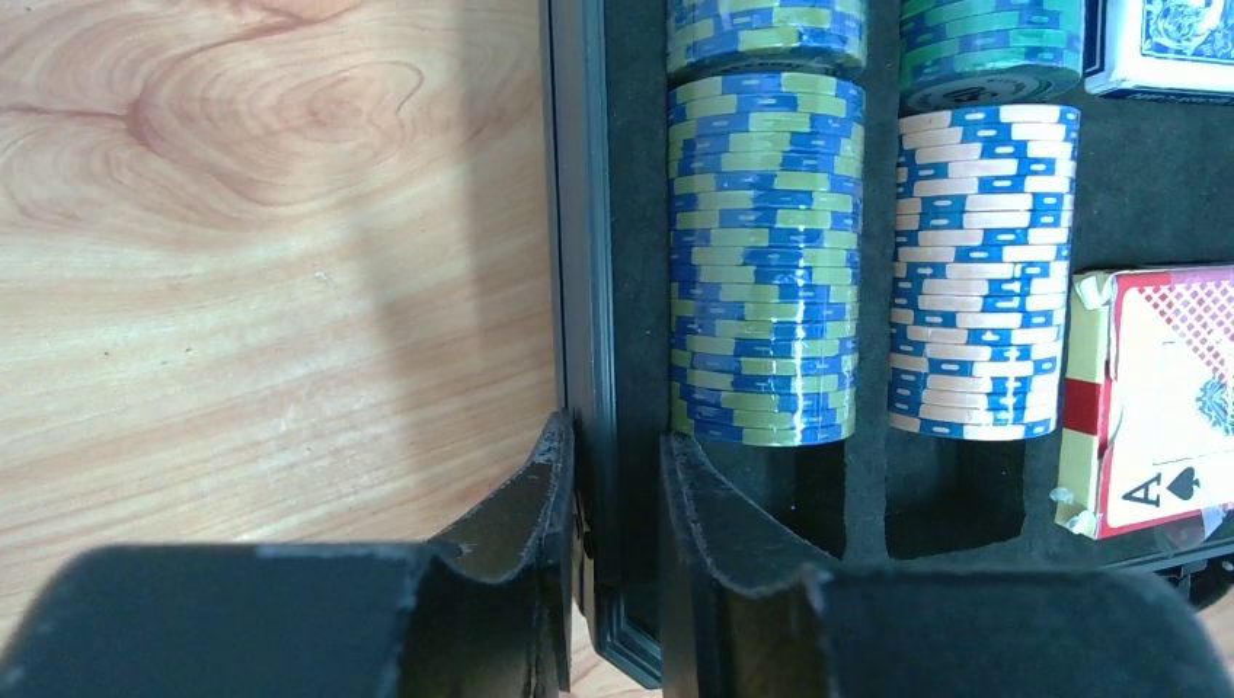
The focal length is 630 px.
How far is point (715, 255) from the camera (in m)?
0.113
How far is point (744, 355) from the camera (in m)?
0.114
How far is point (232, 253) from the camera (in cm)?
14.5
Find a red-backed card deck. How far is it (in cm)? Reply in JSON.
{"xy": [1145, 458], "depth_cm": 15.3}
